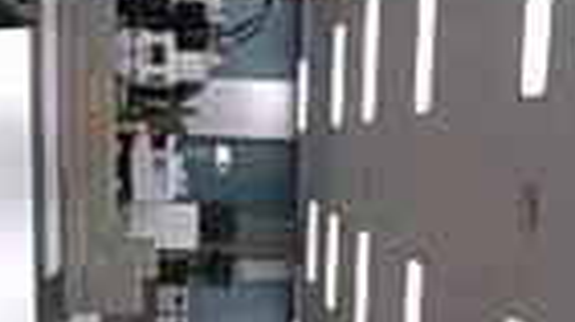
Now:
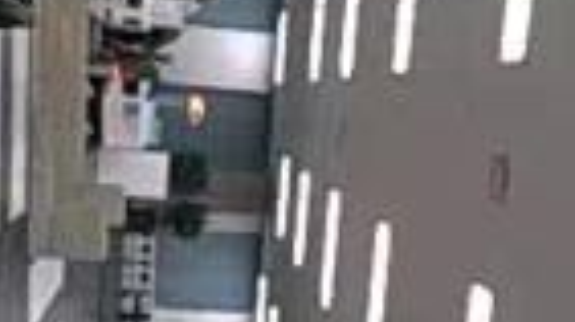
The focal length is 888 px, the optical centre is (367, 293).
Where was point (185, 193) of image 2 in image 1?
[216, 243]
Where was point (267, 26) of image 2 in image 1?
[287, 75]
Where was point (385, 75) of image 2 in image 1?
[408, 116]
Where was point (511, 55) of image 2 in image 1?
[533, 88]
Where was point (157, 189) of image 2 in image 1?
[188, 240]
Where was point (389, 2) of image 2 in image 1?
[407, 44]
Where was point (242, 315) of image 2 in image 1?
out of view
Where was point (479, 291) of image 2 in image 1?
out of view
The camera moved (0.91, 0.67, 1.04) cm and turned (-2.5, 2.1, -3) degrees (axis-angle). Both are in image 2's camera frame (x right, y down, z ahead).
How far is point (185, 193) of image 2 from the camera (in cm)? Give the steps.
Match in image 1: (216, 243)
Lens distortion: small
Corrected for the turn = (216, 243) rotated by (2.5, -2.1, 3) degrees = (186, 195)
Disparity in y = 195 - 193 = 2 px, too small to triangulate
Depth: about 1208.4 cm
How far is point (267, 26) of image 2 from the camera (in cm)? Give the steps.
Match in image 1: (287, 75)
Lens distortion: small
Corrected for the turn = (287, 75) rotated by (2.5, -2.1, 3) degrees = (266, 28)
Disparity in y = 28 - 26 = 2 px, too small to triangulate
Depth: about 1200.6 cm
